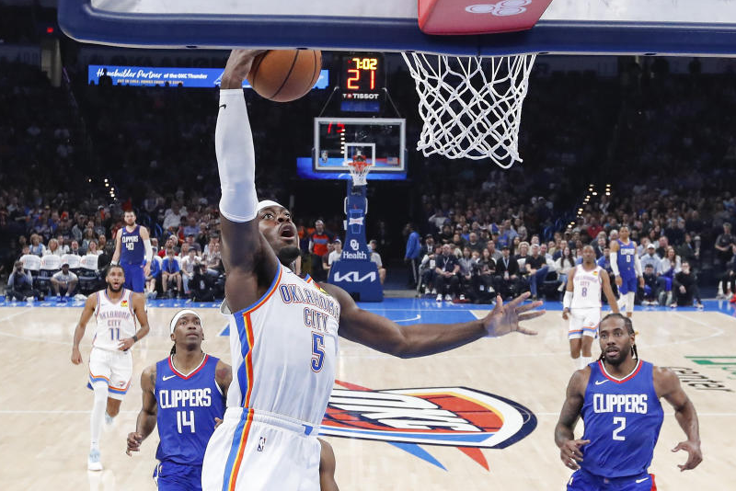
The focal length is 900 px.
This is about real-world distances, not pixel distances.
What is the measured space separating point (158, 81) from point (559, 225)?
12.0 metres

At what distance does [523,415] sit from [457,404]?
721mm

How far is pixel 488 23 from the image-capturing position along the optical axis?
11.1 feet

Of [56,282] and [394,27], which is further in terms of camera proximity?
[56,282]

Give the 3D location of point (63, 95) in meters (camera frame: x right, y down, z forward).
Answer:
(-9.08, -4.48, 26.97)

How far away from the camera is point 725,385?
10322 mm

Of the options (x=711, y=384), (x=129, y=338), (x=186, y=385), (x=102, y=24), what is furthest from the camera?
(x=711, y=384)

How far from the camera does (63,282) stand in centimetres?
1874

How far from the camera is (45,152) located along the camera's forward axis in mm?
25705

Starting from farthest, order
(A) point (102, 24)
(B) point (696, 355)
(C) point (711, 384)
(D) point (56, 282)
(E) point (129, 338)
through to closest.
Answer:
1. (D) point (56, 282)
2. (B) point (696, 355)
3. (C) point (711, 384)
4. (E) point (129, 338)
5. (A) point (102, 24)

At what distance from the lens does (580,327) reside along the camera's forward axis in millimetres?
10562

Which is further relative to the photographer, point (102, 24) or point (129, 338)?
point (129, 338)

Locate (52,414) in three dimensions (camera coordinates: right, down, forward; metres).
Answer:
(-3.07, 1.65, 8.80)

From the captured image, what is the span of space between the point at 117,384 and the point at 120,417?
1.38 metres

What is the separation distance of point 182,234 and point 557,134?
38.6 ft

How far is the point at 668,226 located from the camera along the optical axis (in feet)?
68.5

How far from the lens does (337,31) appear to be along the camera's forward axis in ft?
11.2

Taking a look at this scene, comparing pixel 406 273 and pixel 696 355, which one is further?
pixel 406 273

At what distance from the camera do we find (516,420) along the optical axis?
8551mm

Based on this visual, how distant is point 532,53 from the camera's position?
3.66 meters

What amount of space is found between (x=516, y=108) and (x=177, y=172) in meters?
20.0

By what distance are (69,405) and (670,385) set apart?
658 cm

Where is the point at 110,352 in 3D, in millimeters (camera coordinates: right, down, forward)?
(-2113, 881, 7418)
